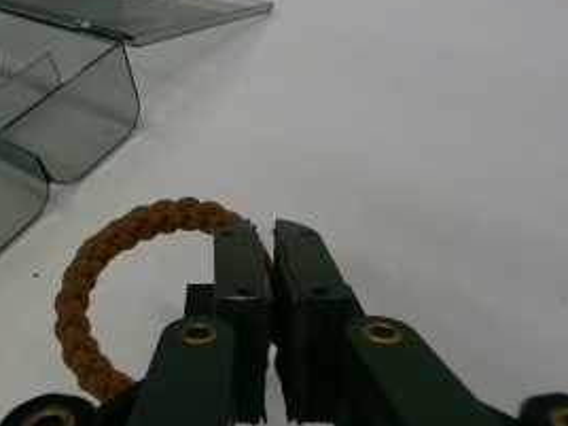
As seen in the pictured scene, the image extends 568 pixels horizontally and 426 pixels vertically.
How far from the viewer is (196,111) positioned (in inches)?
9.18

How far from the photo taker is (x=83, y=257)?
0.09 metres

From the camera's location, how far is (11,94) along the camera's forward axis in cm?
24.3

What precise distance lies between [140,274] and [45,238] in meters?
0.05

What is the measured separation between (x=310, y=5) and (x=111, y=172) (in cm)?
17.4

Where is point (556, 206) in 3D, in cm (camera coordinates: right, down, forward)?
(10.0, -0.2, 18.5)

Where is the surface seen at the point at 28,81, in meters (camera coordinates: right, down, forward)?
(-0.144, -0.074, 0.245)

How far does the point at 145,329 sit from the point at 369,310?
7.7 centimetres

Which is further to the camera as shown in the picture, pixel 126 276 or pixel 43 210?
pixel 43 210

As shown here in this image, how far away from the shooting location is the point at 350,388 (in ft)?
0.23

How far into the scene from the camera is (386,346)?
0.07 m

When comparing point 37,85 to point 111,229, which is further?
point 37,85

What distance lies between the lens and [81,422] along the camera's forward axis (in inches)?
2.01

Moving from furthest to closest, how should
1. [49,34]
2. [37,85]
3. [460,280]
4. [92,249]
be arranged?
[37,85] > [49,34] > [460,280] > [92,249]

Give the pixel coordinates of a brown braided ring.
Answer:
(90, 280)

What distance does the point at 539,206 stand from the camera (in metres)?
0.19

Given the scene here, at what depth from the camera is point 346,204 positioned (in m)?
0.19

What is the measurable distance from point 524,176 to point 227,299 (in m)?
0.16
